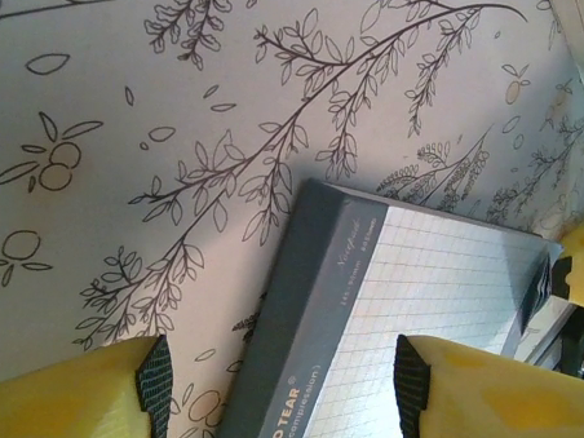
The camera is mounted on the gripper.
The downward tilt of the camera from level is 43°.
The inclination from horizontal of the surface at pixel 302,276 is 89°.
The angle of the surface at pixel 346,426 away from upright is 88°.
